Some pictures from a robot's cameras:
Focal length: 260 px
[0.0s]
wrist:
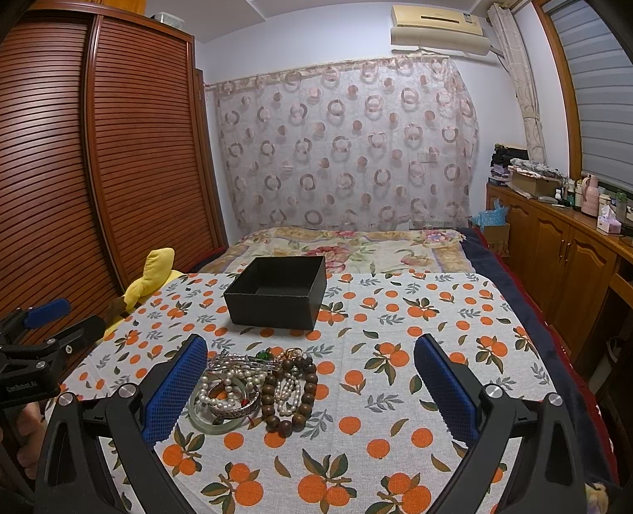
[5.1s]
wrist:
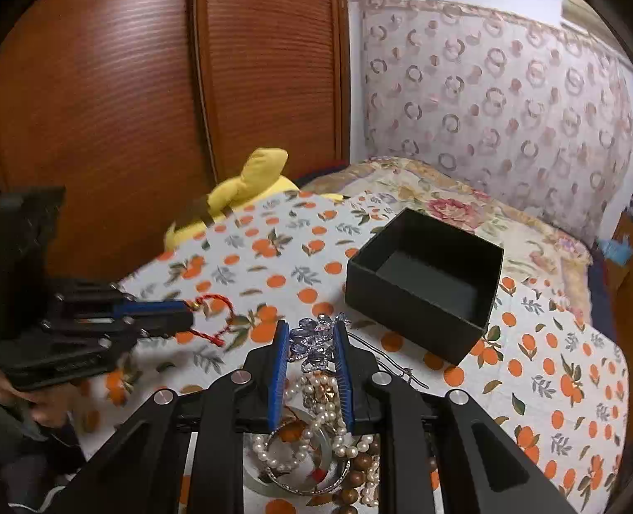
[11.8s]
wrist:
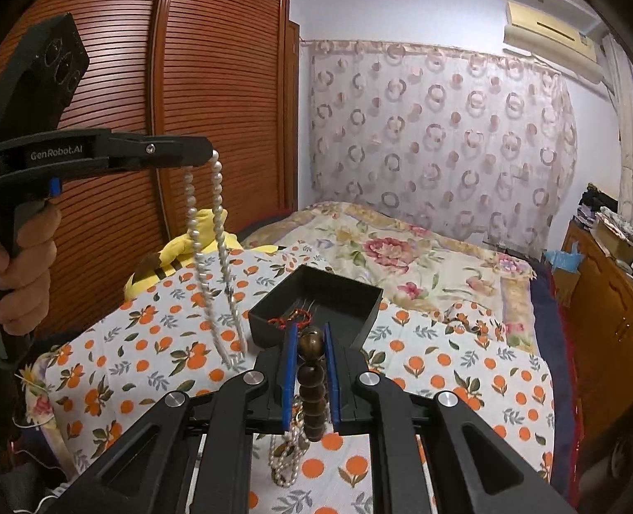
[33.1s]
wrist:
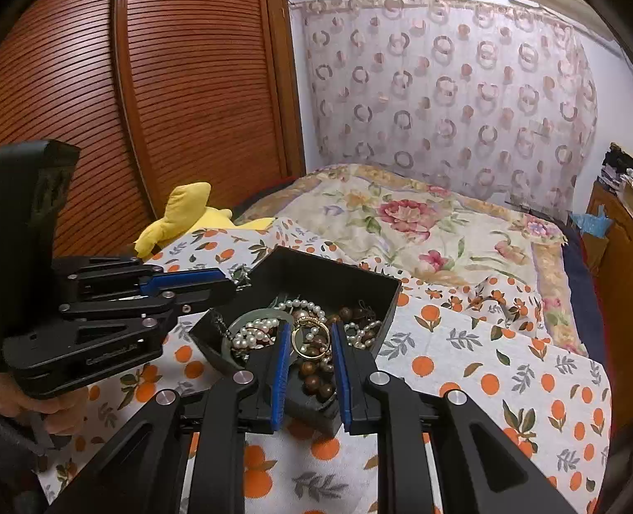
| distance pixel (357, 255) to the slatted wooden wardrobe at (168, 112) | 79.7 centimetres |
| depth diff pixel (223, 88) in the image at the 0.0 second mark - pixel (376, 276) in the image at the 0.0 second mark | 146.4 centimetres |
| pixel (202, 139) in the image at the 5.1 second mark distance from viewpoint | 73.4 centimetres |
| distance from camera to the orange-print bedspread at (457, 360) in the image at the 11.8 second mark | 28.9 centimetres |
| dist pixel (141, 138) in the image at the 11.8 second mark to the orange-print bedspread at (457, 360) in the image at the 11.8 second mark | 39.6 centimetres |
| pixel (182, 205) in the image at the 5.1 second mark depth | 77.7 centimetres |
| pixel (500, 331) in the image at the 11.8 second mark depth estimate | 56.5 centimetres |
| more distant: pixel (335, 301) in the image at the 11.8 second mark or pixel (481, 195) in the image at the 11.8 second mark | Pixel (481, 195) in the image at the 11.8 second mark |
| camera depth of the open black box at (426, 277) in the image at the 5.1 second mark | 27.4 centimetres |
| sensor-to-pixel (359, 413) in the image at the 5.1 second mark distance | 6.5 centimetres |
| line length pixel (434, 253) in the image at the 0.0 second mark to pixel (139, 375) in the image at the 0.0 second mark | 125.6 centimetres |
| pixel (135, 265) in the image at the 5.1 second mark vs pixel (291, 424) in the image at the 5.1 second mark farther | Pixel (135, 265) in the image at the 5.1 second mark |
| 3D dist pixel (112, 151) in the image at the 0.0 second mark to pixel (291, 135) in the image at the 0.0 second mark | 160.4 centimetres |
